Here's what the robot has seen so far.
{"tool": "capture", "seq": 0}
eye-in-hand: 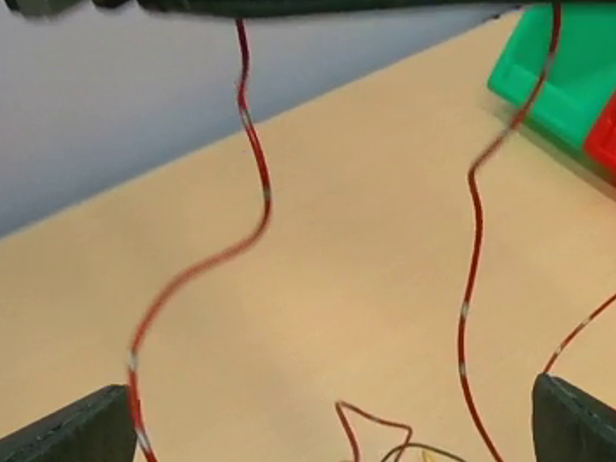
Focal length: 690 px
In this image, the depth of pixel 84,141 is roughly 0.67 m.
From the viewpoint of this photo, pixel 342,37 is 0.74 m away.
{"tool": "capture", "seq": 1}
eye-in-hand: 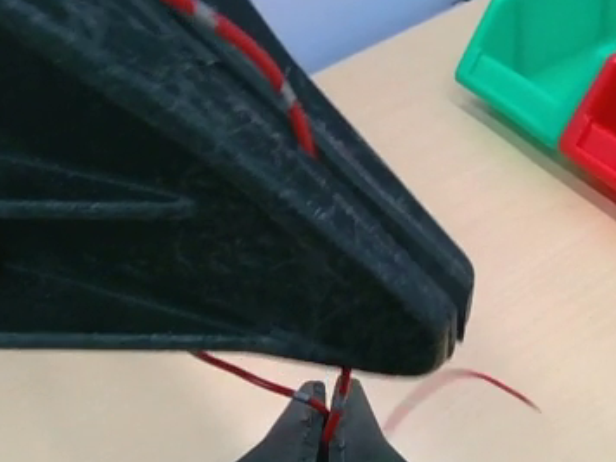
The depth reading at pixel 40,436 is 0.41 m.
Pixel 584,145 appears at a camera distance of 0.45 m.
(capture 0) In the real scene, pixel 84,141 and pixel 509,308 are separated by 0.44 m, point to point.
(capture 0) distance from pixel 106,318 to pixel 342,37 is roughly 0.39 m
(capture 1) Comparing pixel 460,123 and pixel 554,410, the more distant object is pixel 460,123.
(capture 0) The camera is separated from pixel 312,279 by 0.49 m.
